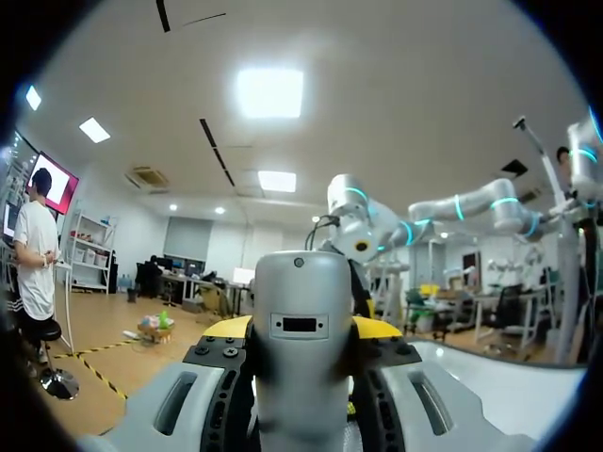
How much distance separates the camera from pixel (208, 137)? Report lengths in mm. 2158
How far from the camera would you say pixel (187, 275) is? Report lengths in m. 4.541
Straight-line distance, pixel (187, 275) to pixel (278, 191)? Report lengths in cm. 335.5
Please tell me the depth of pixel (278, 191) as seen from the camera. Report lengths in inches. 147.0
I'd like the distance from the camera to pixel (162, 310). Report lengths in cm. 302.7
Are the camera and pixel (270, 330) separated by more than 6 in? No.
